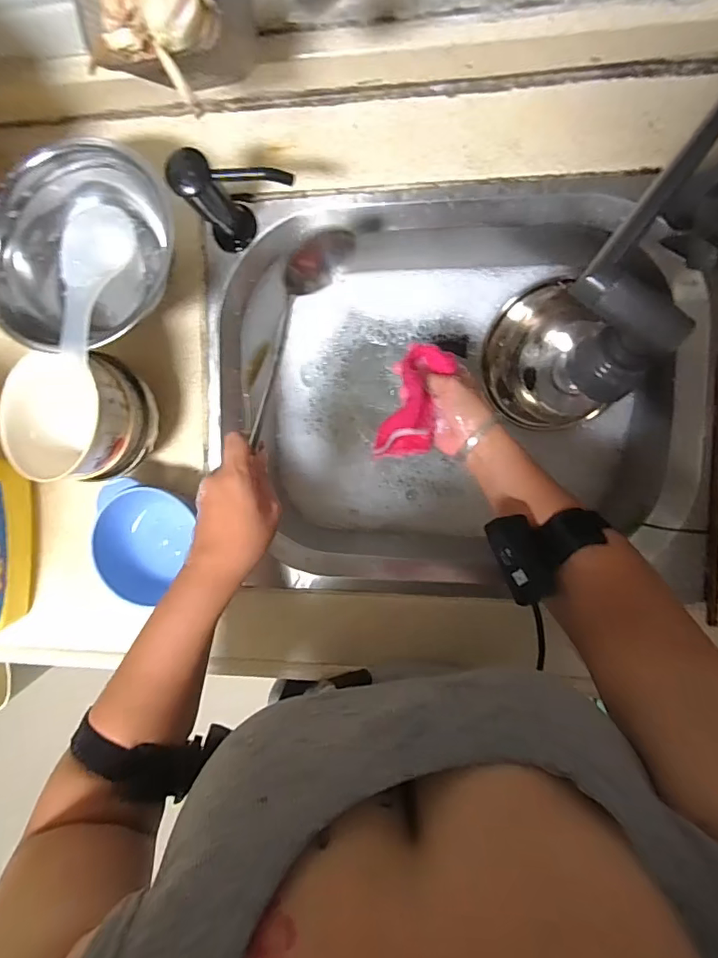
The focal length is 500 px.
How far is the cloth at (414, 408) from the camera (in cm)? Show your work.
Edges: (436, 345), (399, 457)
Actual span ≈ 11.8 cm
Apparent span = √((436 − 399)² + (457 − 345)²) = 118 px
Depth = focal length × actual span ÷ apparent span = 500 × 11.8 ÷ 118 = 50.0 cm
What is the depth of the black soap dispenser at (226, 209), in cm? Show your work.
Edges: (164, 166), (256, 233)
Actual span ≈ 10.1 cm
Apparent span = √((256 − 164)² + (233 − 166)²) = 114 px
Depth = focal length × actual span ÷ apparent span = 500 × 10.1 ÷ 114 = 44.3 cm
